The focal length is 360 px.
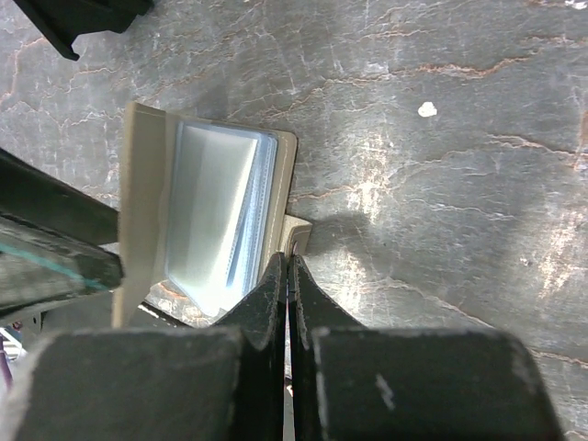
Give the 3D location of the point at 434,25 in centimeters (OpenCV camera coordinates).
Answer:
(5.7, -7.9, 14.3)

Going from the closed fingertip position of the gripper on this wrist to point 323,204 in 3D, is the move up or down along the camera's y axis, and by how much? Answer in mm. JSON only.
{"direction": "up", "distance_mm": 26}

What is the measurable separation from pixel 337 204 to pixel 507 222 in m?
0.07

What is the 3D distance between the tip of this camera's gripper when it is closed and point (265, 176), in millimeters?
48

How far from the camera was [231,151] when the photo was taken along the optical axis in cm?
17.6

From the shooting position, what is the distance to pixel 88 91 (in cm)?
26.9

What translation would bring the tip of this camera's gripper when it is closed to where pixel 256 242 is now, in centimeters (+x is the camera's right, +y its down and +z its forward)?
(-1.6, -0.7, 3.4)

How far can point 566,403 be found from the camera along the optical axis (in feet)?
0.44

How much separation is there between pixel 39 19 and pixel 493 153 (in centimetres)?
24.1

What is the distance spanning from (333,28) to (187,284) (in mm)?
150

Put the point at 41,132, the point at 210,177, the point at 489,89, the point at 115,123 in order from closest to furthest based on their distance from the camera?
the point at 489,89, the point at 210,177, the point at 115,123, the point at 41,132

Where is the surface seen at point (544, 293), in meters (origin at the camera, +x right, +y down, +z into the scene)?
(0.095, 0.027, 0.135)

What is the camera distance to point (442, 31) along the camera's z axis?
0.466 feet

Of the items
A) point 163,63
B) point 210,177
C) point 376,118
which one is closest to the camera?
point 376,118

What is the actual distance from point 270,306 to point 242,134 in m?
0.10

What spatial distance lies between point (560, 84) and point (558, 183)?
3.5 centimetres

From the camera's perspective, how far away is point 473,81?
13.9 cm

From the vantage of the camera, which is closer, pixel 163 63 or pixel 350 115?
pixel 350 115

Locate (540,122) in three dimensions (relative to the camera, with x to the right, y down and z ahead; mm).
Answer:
(90, -36, 129)

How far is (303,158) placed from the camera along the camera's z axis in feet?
0.59

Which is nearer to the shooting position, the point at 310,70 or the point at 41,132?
the point at 310,70

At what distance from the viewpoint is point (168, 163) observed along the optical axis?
18.3 cm

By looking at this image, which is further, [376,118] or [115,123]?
[115,123]

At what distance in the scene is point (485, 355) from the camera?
0.03 metres

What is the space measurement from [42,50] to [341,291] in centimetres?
31.3

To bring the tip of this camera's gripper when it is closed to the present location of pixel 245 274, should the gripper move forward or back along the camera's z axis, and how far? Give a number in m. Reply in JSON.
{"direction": "forward", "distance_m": 0.039}

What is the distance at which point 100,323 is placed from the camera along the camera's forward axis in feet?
0.96
